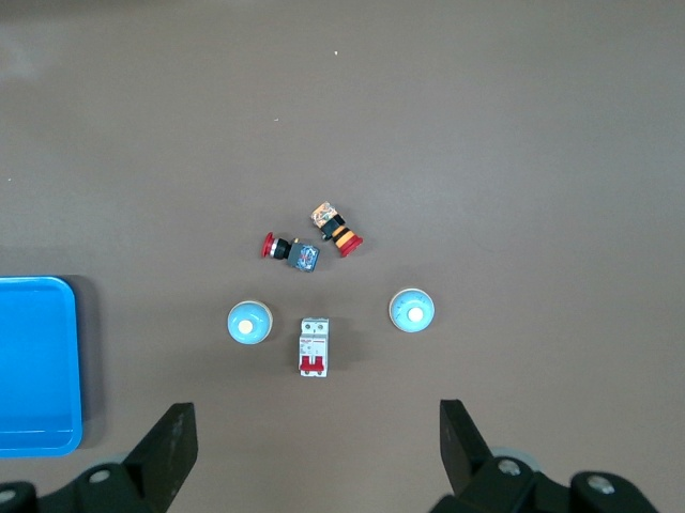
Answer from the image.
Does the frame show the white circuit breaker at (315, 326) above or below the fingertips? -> above
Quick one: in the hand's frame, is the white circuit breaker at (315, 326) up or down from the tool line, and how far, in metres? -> down: 0.081
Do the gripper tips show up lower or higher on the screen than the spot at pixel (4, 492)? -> higher
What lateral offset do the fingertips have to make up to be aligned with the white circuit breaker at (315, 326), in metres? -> left: 0.026
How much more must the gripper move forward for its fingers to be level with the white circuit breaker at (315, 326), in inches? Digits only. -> 15.7
